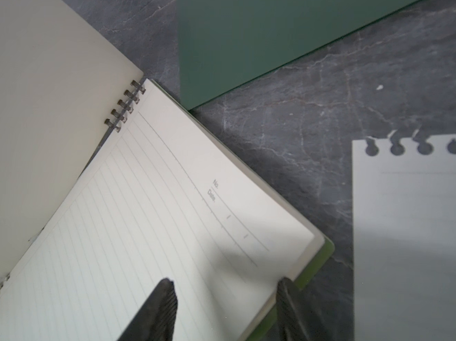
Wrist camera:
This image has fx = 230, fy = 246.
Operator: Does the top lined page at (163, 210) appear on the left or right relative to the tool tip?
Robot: left
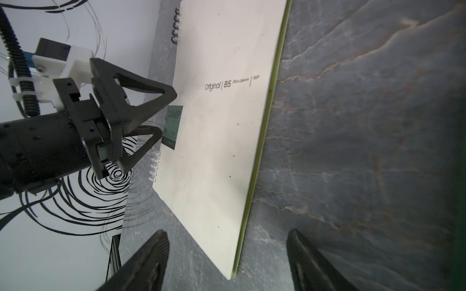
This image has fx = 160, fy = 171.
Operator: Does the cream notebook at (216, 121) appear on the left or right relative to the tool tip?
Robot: left
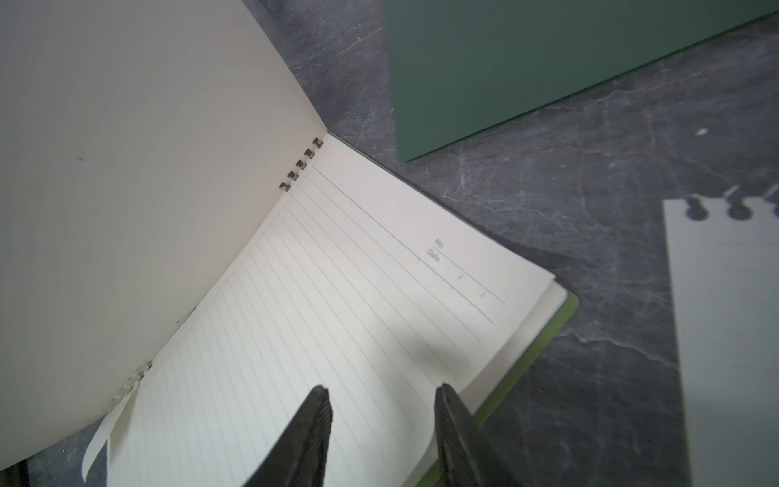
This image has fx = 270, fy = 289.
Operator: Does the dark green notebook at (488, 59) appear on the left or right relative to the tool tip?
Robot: right
